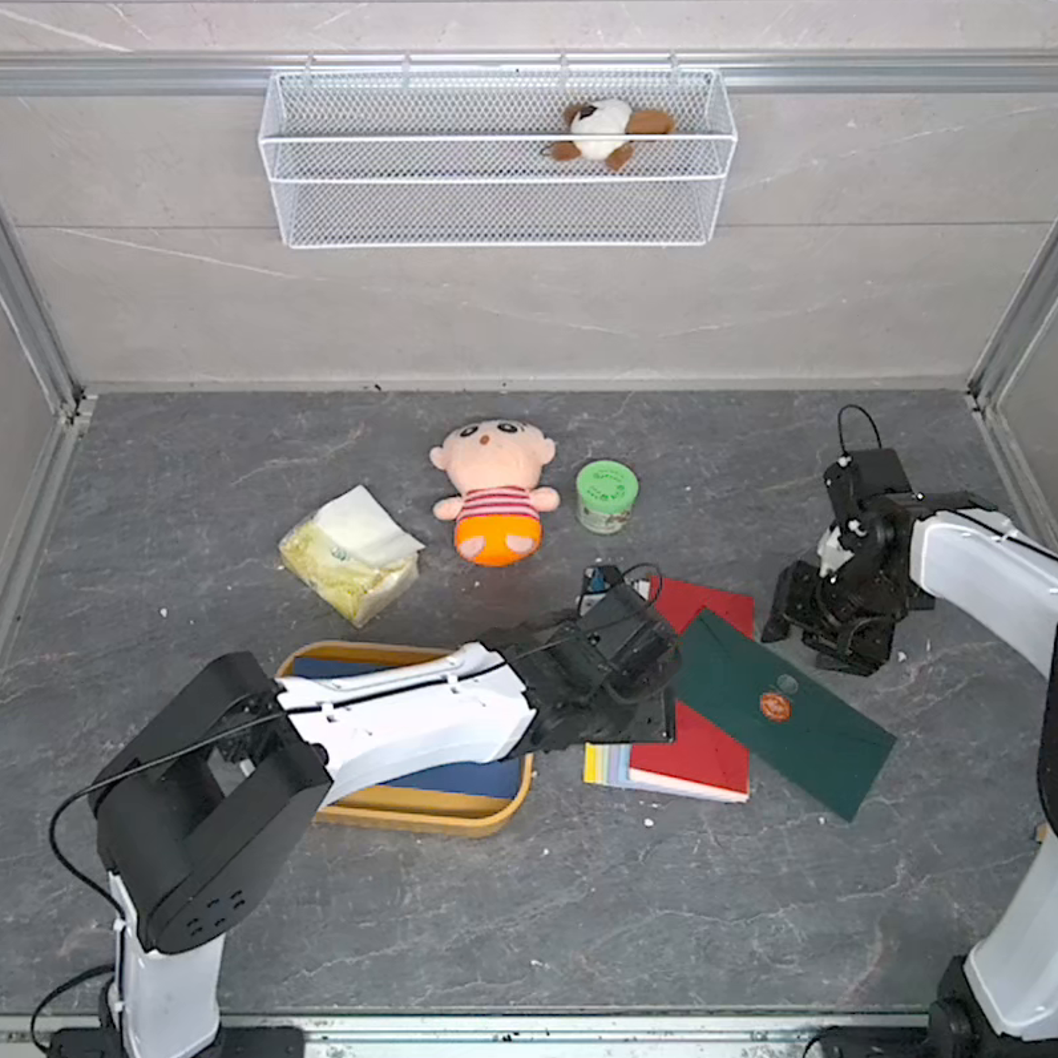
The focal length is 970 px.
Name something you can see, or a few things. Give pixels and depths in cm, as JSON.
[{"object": "small brown white plush dog", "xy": [586, 117], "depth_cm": 89.1}, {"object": "pink plush doll orange pants", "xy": [496, 461], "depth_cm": 105.0}, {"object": "white wire mesh basket", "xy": [565, 156], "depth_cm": 89.9}]
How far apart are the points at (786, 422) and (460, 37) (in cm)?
60.2
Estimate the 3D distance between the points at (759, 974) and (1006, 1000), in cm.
21.8
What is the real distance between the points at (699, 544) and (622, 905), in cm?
40.1
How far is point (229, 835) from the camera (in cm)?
47.1
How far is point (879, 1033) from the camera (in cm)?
76.6
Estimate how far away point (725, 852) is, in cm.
86.7
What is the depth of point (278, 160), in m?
0.908
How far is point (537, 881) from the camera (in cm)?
84.7
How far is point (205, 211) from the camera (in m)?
1.065
